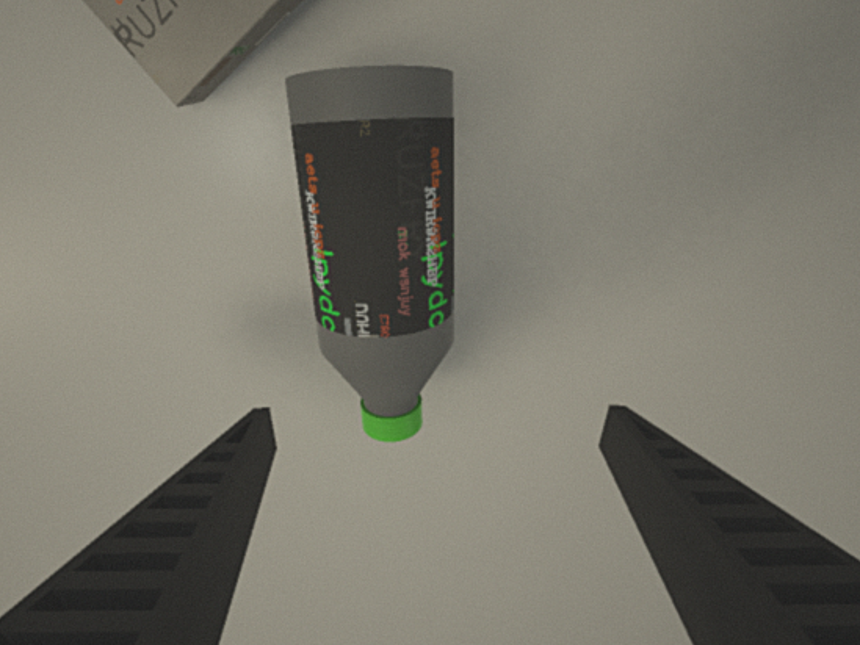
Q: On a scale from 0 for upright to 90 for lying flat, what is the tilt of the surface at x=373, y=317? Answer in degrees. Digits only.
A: 78
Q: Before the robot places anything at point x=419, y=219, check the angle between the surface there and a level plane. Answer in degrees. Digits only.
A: 24
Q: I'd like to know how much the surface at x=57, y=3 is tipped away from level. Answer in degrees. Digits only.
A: 0
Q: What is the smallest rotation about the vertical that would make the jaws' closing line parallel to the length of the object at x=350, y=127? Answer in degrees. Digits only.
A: 88
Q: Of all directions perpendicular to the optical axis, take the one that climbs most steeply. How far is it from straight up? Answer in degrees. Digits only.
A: 64
